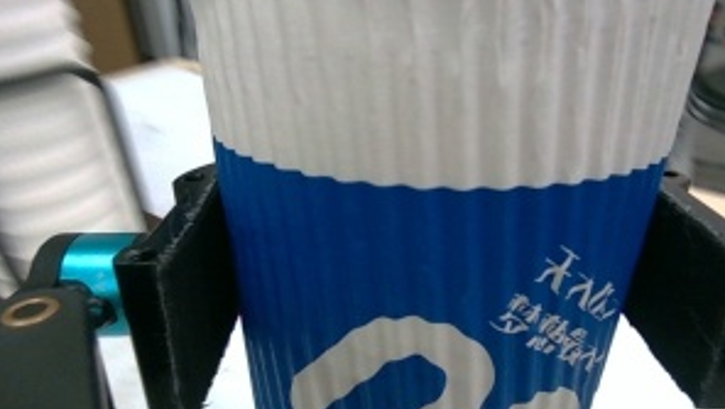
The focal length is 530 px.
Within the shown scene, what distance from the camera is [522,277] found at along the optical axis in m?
0.07

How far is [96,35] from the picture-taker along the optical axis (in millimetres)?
1763

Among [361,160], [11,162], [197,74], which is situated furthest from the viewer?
[197,74]

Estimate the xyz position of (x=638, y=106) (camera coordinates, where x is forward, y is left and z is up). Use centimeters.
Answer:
(6.2, -3.2, 1.1)

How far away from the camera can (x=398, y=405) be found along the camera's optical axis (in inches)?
2.91

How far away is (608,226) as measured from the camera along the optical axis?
0.07 m

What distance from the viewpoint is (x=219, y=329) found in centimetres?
9.0

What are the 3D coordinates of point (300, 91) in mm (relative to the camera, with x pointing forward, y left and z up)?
(60, 7, 12)

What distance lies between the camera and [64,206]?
26.0 centimetres

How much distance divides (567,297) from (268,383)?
4.9 cm

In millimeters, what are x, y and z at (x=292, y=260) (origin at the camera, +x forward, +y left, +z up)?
(71, 9, -7)

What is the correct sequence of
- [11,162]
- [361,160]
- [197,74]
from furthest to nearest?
[197,74] → [11,162] → [361,160]

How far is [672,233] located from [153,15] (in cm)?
185.6

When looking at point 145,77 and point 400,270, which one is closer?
point 400,270

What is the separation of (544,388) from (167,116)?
1.753 feet

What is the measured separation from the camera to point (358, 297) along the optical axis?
0.07m

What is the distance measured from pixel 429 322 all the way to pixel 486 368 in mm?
11

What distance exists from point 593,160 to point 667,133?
0.02 meters

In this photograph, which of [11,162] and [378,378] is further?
[11,162]

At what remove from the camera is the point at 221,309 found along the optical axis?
0.09 m

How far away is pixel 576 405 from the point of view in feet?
0.27

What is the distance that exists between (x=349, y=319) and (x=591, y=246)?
0.03 meters
